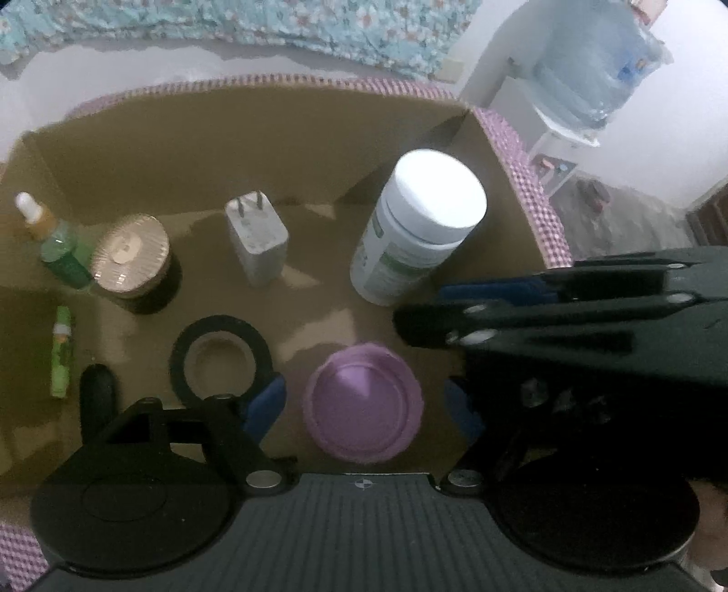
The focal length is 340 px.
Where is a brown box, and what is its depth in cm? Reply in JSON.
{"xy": [170, 155], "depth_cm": 17.6}
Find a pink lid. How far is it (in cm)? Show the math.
Position in the image: (362, 401)
Edge pixels: (312, 436), (413, 375)
Size in the image = √((413 - 312)² + (436 - 375)²) = 118 px
Real size ≈ 7.0 cm
Distance from the camera = focal length · real size / size in the image = 340 · 7.0 / 118 = 20.2 cm
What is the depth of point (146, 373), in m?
0.181
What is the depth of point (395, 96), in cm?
17.7
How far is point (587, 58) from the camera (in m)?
0.523
